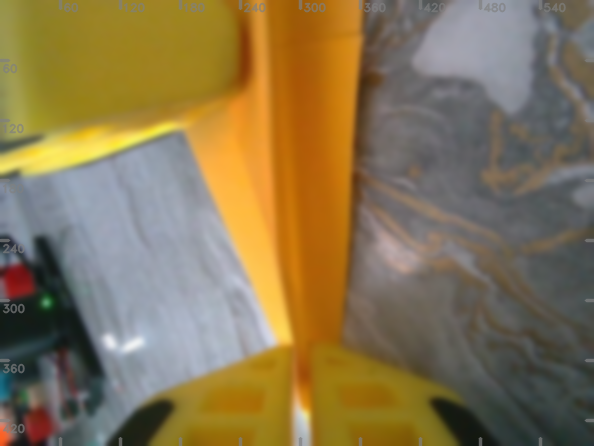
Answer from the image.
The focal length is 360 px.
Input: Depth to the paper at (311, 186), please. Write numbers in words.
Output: eight centimetres
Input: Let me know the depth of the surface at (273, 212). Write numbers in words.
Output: nine centimetres
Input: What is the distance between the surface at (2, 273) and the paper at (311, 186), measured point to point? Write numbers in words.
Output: fifty-one centimetres
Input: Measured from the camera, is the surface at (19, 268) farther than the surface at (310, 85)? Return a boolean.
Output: true
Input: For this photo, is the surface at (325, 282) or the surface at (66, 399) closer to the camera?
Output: the surface at (325, 282)
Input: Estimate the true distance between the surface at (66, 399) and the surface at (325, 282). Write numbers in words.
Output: forty centimetres
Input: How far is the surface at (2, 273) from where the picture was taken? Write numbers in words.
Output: forty-three centimetres
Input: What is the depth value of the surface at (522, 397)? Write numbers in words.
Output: six centimetres
